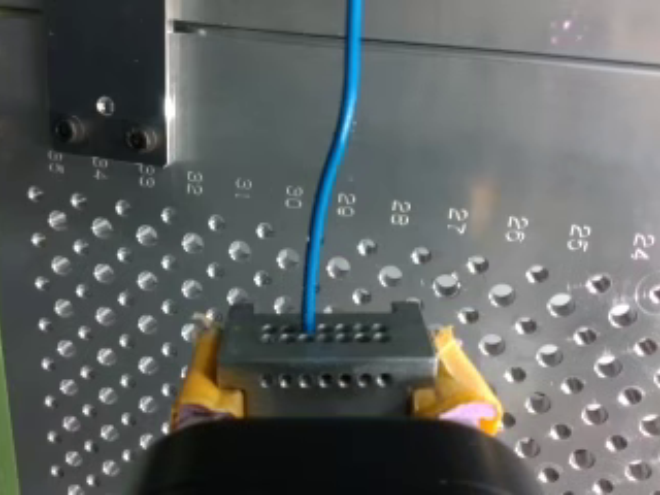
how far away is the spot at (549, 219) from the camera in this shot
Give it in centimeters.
21.2cm
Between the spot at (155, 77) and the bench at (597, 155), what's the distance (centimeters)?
15.3cm
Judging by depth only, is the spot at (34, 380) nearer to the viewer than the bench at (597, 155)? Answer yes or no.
no
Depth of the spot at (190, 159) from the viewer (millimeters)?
236mm
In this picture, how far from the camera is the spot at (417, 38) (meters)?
0.205m
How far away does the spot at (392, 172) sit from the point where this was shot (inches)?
8.6in
